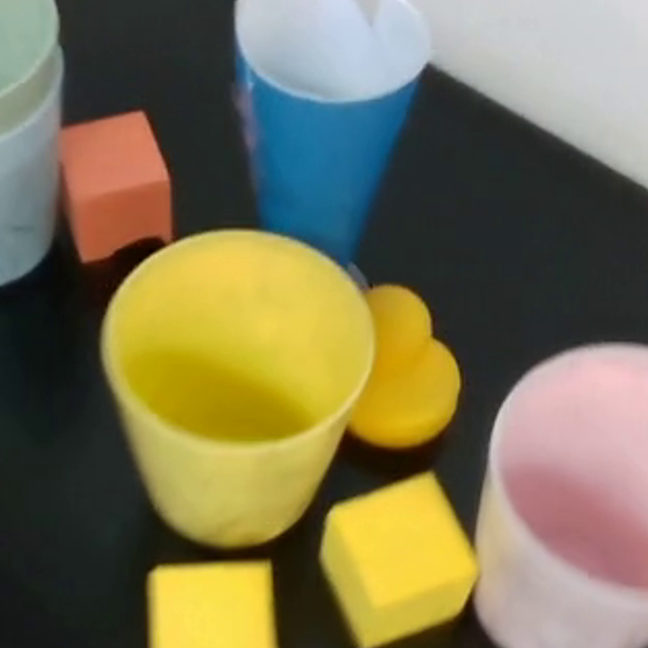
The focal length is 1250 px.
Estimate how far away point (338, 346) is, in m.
0.408
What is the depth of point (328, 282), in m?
0.403
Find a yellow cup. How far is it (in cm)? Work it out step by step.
Position in the image: (239, 334)
Edges: (162, 517), (284, 238)
Size in pixels = √((284 − 162)² + (517 − 238)²) = 305 px
Actual size ≈ 10.7 cm
Distance from the camera = focal length × actual size ÷ size in pixels = 1250 × 10.7 ÷ 305 = 43.9 cm
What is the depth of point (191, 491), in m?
0.401
